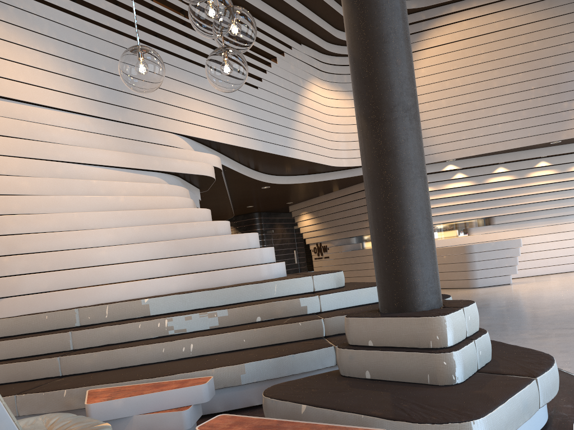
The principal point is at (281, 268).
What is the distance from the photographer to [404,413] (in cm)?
222

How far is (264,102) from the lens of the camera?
822 centimetres

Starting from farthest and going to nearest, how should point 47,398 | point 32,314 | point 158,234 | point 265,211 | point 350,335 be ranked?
point 265,211, point 158,234, point 32,314, point 47,398, point 350,335

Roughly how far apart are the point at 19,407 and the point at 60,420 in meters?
1.16

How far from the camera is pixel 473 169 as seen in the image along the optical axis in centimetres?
1060

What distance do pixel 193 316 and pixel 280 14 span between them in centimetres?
652

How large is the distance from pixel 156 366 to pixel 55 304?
1172 millimetres

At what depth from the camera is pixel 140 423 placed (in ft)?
10.2

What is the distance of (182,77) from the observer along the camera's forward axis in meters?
6.55

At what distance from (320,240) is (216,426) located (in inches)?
481

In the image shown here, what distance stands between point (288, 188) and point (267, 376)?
320 inches

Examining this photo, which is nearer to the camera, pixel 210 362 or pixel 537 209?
pixel 210 362

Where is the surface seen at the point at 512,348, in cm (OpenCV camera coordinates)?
(148, 51, 317)

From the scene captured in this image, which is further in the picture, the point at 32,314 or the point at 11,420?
the point at 32,314

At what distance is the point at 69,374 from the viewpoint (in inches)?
159

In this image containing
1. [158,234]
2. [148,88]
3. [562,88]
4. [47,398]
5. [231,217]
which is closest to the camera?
[148,88]

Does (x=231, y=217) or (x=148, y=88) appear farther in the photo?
(x=231, y=217)

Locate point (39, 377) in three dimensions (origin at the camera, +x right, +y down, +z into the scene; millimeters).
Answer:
(-1975, 893, 4037)

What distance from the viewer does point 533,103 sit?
31.7ft

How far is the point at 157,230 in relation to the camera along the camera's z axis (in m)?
5.05

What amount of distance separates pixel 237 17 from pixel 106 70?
4289 millimetres

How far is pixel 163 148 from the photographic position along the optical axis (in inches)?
241

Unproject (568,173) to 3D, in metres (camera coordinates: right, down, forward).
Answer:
(6.11, -2.03, 10.52)
